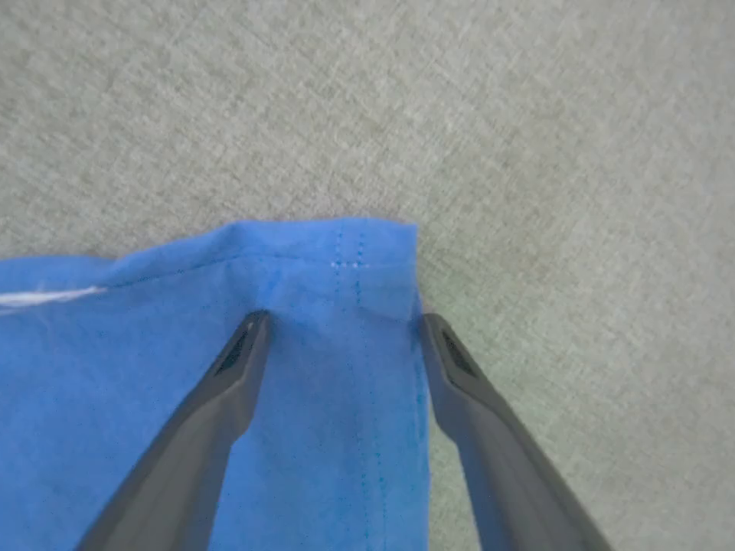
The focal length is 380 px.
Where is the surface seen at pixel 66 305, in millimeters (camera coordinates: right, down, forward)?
(-67, 7, 79)

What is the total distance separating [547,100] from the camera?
11.2cm

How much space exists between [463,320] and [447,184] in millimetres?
40

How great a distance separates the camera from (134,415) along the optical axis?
0.088 metres

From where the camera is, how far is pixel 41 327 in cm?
7.9

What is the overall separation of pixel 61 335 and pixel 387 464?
0.304 feet

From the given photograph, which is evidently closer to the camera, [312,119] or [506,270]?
[312,119]

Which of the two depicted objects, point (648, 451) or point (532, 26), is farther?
point (648, 451)

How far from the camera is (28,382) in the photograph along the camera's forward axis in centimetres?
8.1

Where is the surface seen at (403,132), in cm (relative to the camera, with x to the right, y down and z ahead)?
(0.9, -3.8, 10.0)

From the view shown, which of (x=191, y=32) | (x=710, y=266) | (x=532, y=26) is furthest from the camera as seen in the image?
(x=710, y=266)

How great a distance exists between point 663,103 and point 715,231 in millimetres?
52

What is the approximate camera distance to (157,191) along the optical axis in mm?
86

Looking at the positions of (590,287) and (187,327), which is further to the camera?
(590,287)

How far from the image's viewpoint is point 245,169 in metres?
0.090

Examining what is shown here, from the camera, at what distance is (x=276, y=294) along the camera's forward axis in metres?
0.093

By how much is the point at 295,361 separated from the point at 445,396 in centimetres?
3.9

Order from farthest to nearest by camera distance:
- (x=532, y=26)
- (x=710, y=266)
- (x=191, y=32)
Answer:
(x=710, y=266)
(x=532, y=26)
(x=191, y=32)

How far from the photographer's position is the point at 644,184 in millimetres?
127

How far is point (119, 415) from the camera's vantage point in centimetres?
8.7

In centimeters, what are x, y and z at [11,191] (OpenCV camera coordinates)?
(-7.9, -1.9, 7.7)

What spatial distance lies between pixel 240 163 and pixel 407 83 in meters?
0.048

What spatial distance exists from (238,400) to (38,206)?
6.3 cm
